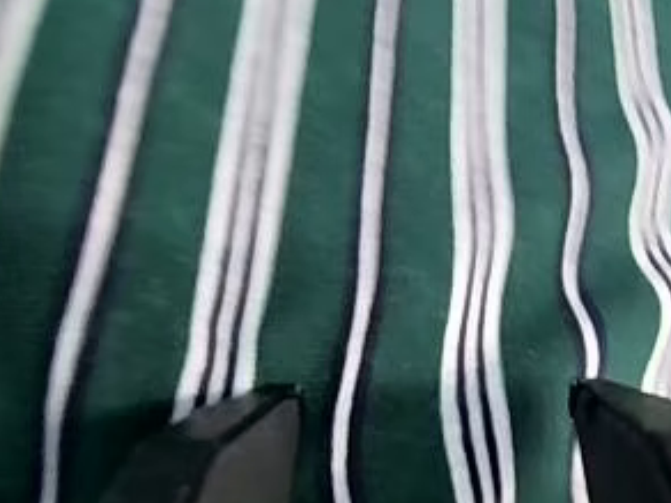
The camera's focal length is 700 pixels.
**i need the depth for the striped cloth located at <488, 17>
No need to be exact.**
6 inches

**I need to know: is pixel <345, 318> over 10 inches from the camera? Return a boolean.**
false

**camera to pixel <607, 37> distance pls
No need to be exact.**
6 inches

**What's the distance to pixel <17, 405> from the camera position? No need to be exact.**
4 inches

**Compute the depth of pixel <295, 302> in camera coordinates. No need to be exact.**
4 inches

